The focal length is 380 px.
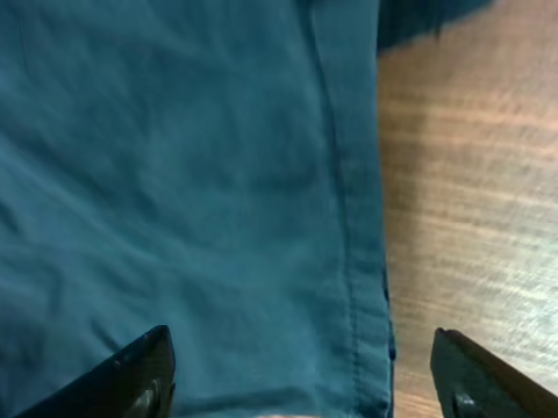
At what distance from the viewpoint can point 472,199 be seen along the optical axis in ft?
0.336

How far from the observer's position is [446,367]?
84 millimetres

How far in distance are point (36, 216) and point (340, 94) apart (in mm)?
130

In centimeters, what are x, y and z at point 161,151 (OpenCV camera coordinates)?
(-3.9, -1.9, 12.9)

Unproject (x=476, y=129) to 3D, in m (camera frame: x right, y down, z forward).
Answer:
(0.052, -0.021, 0.094)

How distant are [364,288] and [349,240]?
0.018 m

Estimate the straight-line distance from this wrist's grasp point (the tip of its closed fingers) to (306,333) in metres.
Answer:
0.049

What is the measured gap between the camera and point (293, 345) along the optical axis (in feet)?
0.478

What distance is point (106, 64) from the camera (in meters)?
0.120

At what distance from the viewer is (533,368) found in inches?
4.79

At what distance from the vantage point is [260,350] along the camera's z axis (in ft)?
0.498

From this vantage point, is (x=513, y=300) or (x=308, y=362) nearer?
(x=513, y=300)

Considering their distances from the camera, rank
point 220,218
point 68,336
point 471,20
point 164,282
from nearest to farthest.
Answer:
point 471,20
point 220,218
point 164,282
point 68,336

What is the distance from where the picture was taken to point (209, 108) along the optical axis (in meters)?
0.117

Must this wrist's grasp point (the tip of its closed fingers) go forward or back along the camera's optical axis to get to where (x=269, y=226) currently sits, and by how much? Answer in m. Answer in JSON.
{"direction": "forward", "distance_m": 0.033}

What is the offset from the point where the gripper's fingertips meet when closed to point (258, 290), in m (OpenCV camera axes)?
(-0.015, -0.004, 0.046)

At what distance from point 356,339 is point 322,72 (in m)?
0.093

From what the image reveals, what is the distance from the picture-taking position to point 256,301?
0.468 ft

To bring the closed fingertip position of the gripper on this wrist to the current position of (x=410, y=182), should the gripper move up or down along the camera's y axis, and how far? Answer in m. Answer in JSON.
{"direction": "up", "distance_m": 0.042}

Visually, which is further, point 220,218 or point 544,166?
point 220,218

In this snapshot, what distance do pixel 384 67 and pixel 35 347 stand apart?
20.9 centimetres

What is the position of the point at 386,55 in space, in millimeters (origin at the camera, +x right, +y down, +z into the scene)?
(27, -39, 93)

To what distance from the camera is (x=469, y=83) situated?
9.0 cm

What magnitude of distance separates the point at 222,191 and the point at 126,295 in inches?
2.83

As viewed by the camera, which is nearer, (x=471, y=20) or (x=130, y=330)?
(x=471, y=20)

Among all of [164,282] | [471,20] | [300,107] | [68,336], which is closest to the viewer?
[471,20]
